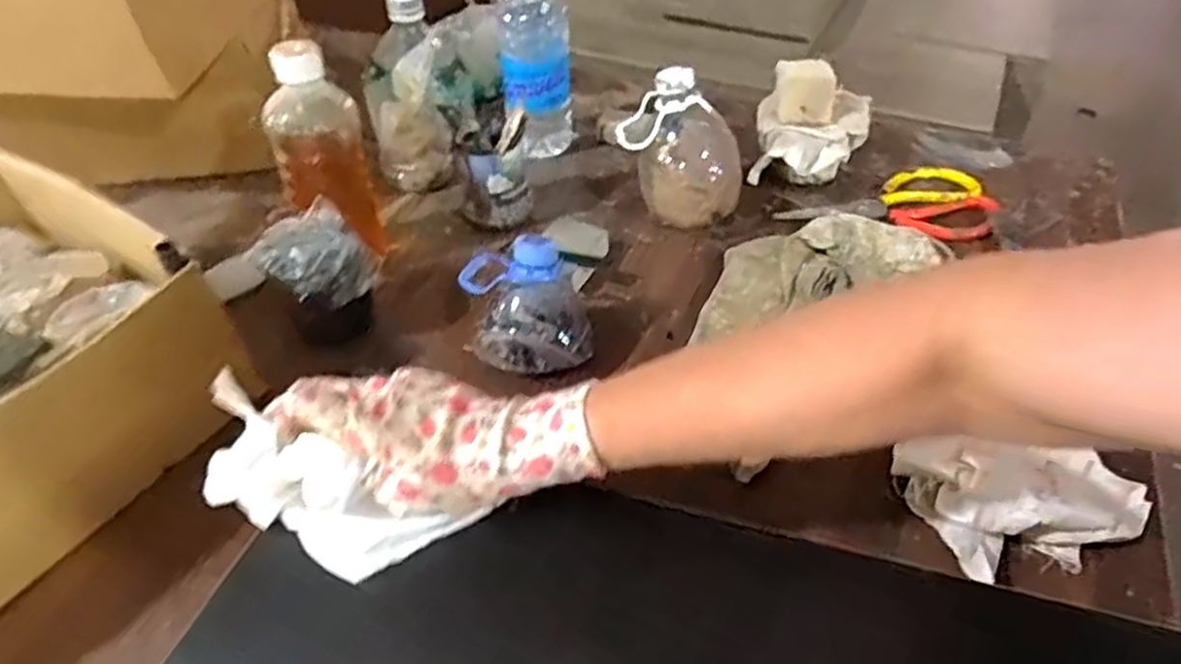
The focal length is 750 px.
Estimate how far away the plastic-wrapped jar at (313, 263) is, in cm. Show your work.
Edge pixels: (285, 216), (364, 333)
Real span ~ 11.1 cm
Apparent span = sqrt((364 - 285)**2 + (333 - 216)**2) = 141 px
Depth = focal length * real span / apparent span = 750 * 11.1 / 141 = 59.0 cm
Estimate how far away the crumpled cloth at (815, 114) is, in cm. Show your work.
Edge pixels: (808, 58), (808, 185)
Real span ~ 12.3 cm
Apparent span = 185 - 58 = 127 px
Depth = focal length * real span / apparent span = 750 * 12.3 / 127 = 72.6 cm
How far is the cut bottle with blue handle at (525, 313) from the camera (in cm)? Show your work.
Edge pixels: (520, 234), (558, 374)
Real span ~ 10.9 cm
Apparent span = sqrt((558 - 520)**2 + (374 - 234)**2) = 145 px
Depth = focal length * real span / apparent span = 750 * 10.9 / 145 = 56.4 cm
